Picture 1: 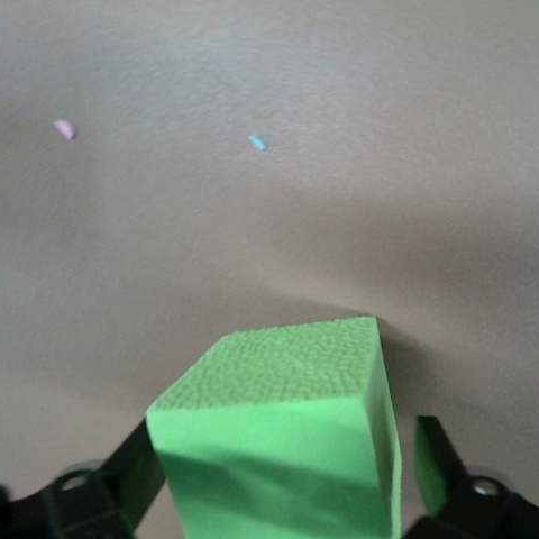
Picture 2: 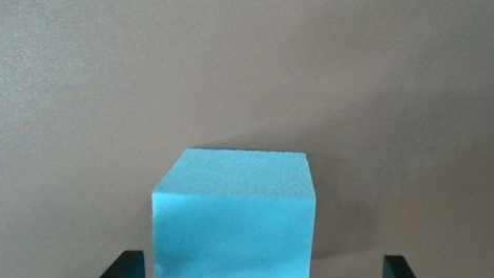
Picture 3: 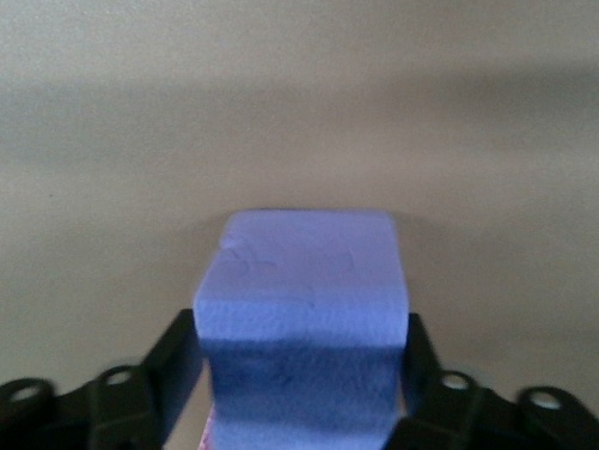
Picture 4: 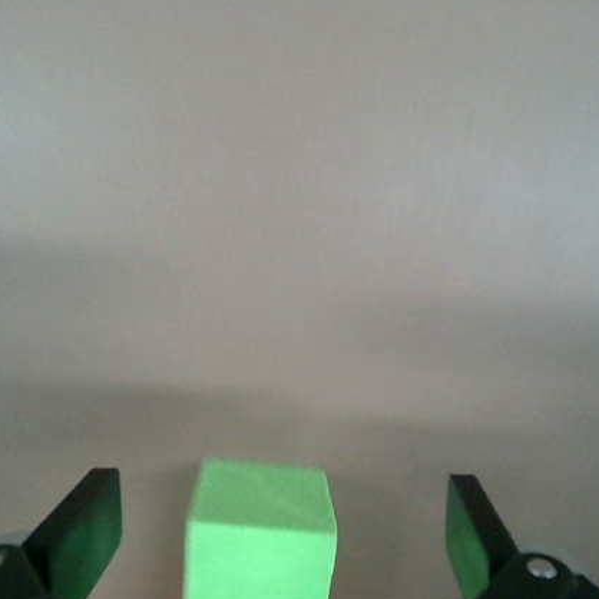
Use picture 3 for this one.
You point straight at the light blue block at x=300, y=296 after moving 0.1 inches right and 1.3 inches up.
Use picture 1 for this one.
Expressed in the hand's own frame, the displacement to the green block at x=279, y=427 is 0.0 inches left, 1.1 inches up and 2.1 inches back.
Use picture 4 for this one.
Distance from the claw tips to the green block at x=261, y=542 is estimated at 2.8 inches.
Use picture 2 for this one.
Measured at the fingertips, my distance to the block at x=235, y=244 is 1.1 inches.
